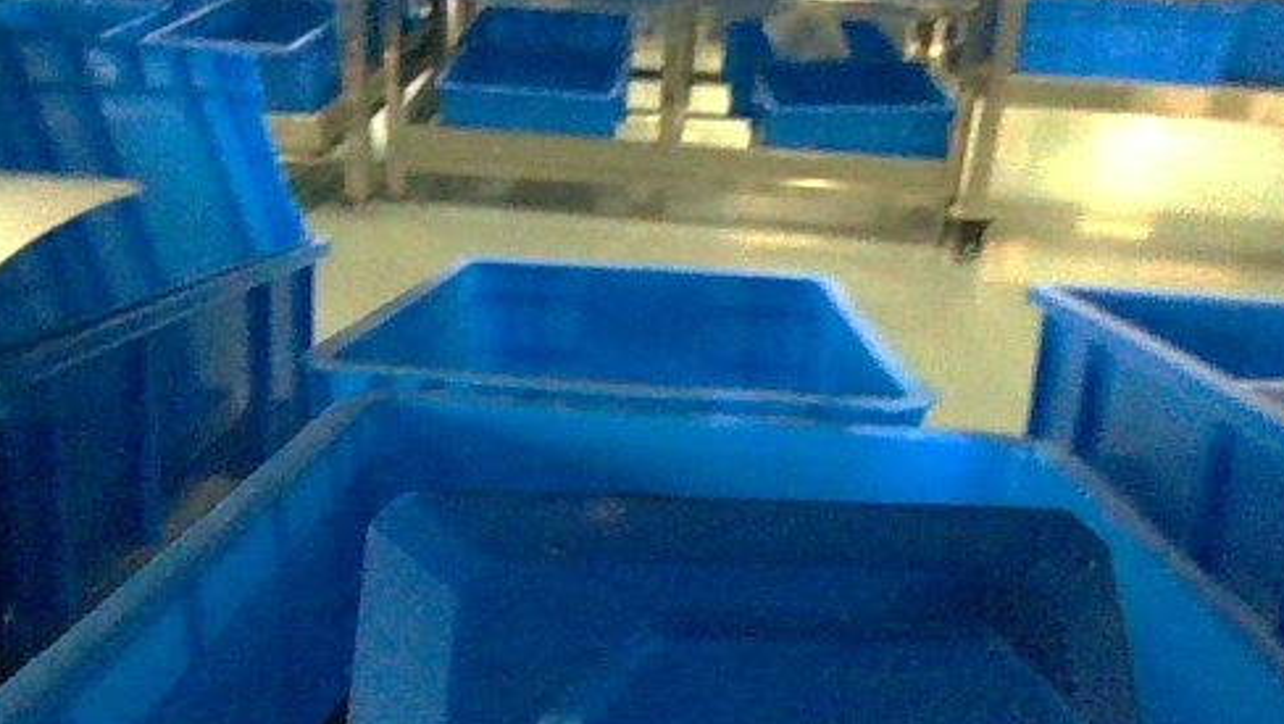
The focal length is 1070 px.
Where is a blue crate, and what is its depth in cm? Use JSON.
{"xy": [609, 319], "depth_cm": 92.0}
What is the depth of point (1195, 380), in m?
0.588
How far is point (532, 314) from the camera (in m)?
0.927
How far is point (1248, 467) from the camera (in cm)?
54.6
